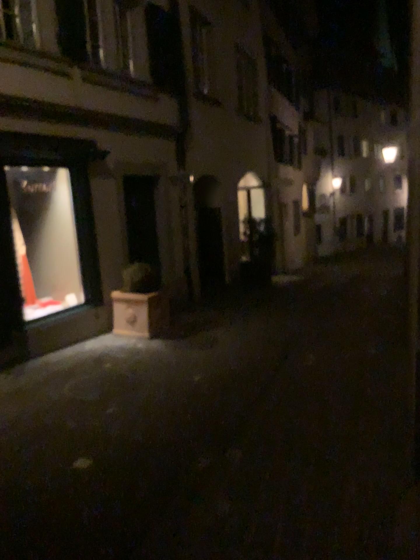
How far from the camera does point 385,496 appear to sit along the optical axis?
2.37 metres

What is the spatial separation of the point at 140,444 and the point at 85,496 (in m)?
0.58

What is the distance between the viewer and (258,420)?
3381mm

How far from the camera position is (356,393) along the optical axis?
3697 millimetres

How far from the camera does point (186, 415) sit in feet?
11.5

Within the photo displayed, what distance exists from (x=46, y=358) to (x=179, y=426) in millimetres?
2242

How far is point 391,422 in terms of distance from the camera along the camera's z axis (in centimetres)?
317

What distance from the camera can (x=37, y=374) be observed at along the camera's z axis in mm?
4508

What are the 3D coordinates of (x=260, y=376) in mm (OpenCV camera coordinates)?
(461, 920, 4281)

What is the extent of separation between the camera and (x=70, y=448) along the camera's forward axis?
10.0ft

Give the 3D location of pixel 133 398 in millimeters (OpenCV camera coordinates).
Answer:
(-612, 1005, 3852)

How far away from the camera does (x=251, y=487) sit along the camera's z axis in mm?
2555

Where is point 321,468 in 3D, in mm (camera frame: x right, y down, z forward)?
(630, 1088, 2668)

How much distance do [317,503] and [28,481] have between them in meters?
1.59

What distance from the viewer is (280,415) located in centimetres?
342
